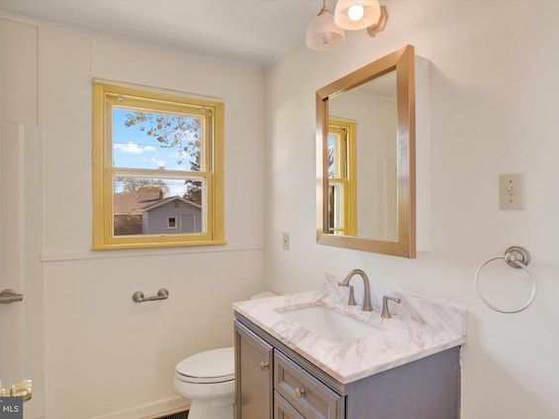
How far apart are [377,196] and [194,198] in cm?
136

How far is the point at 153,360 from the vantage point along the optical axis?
83.3 inches

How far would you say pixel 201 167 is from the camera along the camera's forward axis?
2342mm

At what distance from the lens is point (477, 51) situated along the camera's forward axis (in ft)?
3.84

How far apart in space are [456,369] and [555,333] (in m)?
0.37

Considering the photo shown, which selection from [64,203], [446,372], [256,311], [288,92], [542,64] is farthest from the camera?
[288,92]

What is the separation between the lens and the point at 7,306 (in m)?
1.72

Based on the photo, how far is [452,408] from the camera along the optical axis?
1222 mm

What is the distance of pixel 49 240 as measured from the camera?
183 centimetres

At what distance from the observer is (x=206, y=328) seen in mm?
2303

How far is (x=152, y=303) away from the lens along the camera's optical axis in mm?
2123

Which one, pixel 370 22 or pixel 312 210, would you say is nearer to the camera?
pixel 370 22

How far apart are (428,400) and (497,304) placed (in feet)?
1.34

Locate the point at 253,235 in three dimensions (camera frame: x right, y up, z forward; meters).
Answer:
(-0.20, -0.20, 2.47)

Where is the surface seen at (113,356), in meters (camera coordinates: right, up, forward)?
(-1.03, -0.92, 2.00)

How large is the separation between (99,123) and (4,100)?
18.1 inches

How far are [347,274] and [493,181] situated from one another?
78 centimetres

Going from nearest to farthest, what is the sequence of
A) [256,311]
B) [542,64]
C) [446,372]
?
[542,64], [446,372], [256,311]

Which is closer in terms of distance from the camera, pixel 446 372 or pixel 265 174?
pixel 446 372

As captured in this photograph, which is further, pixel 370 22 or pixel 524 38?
pixel 370 22

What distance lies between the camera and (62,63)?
6.07ft

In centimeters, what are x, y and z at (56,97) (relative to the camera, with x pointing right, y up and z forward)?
(-128, 64, 184)

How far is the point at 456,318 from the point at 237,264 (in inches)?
60.2
